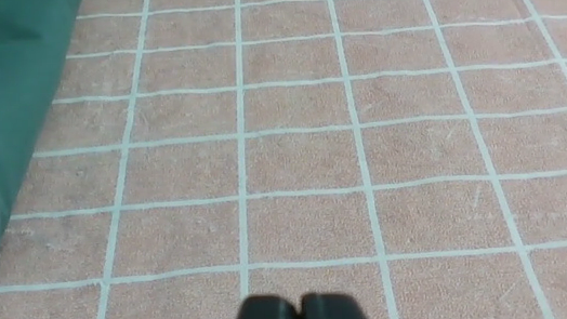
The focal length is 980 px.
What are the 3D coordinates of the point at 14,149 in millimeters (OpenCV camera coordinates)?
(-106, -4, 385)

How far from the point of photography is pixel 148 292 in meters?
0.346

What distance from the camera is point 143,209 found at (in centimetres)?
38.2

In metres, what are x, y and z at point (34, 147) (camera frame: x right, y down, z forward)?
(-0.107, -0.005, 0.420)

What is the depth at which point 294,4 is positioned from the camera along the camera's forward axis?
509 millimetres

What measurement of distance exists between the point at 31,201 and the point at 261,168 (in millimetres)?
92

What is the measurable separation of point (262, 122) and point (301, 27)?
8.4 centimetres

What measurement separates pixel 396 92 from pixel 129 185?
126 mm

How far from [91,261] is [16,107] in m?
0.080

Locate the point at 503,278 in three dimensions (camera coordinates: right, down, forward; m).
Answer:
(0.075, 0.041, 0.341)

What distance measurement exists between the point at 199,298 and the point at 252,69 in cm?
14.9

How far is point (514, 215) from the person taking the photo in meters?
0.366

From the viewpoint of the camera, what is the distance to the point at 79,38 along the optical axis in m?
0.496

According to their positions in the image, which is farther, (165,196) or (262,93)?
(262,93)

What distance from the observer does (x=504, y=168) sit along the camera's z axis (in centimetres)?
38.8

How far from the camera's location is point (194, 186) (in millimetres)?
392

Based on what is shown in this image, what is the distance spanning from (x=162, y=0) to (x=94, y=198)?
0.166 m

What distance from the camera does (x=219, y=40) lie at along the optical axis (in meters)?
0.484

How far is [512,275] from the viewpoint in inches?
13.44

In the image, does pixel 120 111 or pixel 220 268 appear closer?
pixel 220 268

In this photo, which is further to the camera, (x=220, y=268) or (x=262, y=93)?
(x=262, y=93)
